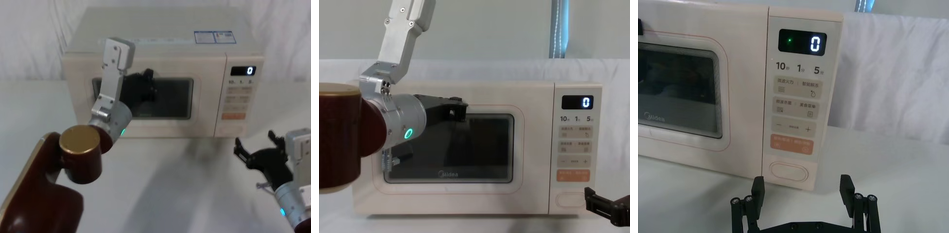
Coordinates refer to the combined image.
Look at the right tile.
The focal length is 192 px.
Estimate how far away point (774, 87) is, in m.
0.24
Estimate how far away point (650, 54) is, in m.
0.25
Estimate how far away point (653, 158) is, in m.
0.33
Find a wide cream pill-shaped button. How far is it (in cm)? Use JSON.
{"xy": [788, 171], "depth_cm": 28.1}
